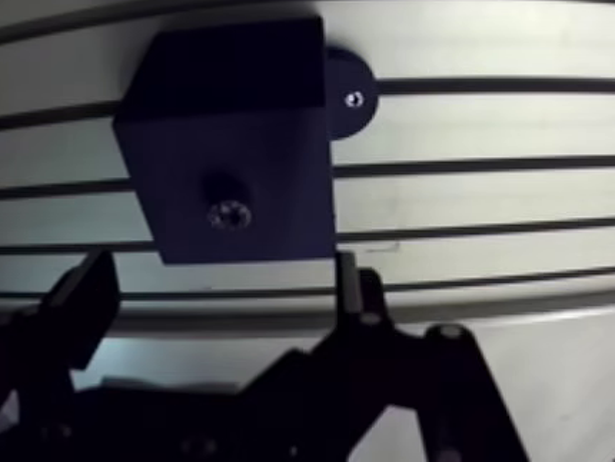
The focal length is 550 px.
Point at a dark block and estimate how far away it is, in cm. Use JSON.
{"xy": [220, 125], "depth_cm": 17.9}
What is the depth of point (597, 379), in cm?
43.7
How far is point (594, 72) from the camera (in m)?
0.240
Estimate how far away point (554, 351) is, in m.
0.399
